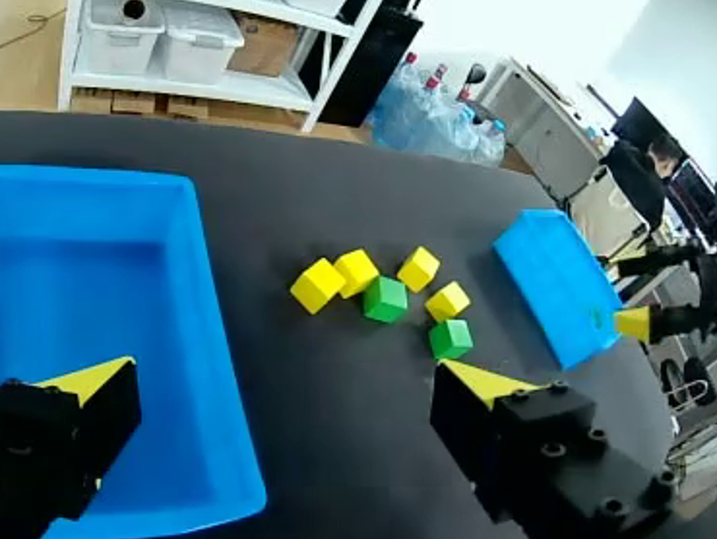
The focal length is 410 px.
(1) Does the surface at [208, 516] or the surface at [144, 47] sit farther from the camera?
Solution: the surface at [144, 47]
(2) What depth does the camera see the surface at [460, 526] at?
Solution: 11.8 in
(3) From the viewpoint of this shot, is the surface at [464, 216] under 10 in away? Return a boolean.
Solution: false
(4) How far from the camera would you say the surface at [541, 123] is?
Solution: 104.8 in
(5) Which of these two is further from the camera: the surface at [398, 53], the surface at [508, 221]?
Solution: the surface at [398, 53]
